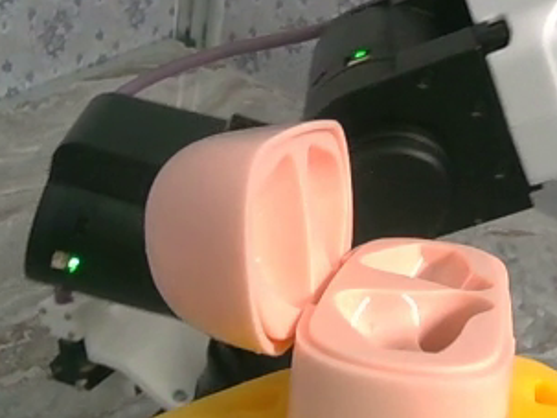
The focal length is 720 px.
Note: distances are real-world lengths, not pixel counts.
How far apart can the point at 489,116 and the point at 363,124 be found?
0.03 m

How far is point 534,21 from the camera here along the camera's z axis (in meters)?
0.17

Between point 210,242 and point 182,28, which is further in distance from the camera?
point 182,28

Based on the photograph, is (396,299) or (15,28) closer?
(396,299)

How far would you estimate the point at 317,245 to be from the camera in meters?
0.07

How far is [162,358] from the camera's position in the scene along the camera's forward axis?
27.0cm

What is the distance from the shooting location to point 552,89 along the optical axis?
17.1 centimetres

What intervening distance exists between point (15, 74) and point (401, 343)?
0.70 meters

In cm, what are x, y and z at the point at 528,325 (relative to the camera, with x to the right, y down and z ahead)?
(19.2, 8.9, 54.4)

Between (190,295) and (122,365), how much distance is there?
0.22 m

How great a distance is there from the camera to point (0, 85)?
0.69 m

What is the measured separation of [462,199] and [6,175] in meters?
0.47

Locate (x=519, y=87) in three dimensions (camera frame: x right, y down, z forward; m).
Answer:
(0.060, -0.030, 0.172)

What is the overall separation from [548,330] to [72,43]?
0.53m

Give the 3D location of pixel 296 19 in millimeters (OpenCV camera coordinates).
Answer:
(21, -218, 819)

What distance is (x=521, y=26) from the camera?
16.8cm

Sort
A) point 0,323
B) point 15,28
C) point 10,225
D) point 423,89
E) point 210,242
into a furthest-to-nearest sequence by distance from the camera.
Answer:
point 15,28
point 10,225
point 0,323
point 423,89
point 210,242

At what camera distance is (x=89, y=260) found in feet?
0.77

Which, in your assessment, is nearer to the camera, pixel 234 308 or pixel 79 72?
pixel 234 308

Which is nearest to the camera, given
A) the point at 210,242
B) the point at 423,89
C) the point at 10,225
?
the point at 210,242

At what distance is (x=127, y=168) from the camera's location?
0.726 feet

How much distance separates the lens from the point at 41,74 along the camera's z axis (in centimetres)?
73.0
